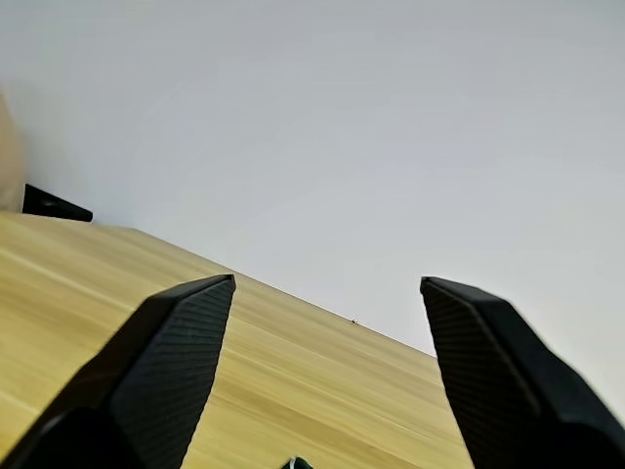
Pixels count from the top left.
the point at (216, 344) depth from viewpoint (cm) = 8.9
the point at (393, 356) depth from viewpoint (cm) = 60.8
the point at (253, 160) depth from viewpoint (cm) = 64.1
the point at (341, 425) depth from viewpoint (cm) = 33.1
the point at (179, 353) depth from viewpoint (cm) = 6.7
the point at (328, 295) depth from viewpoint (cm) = 66.8
